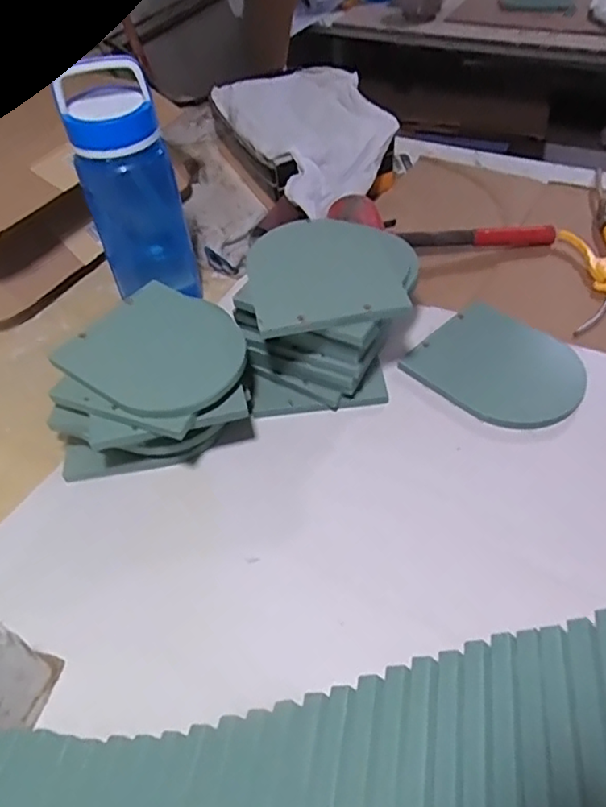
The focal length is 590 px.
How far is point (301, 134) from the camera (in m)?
0.94
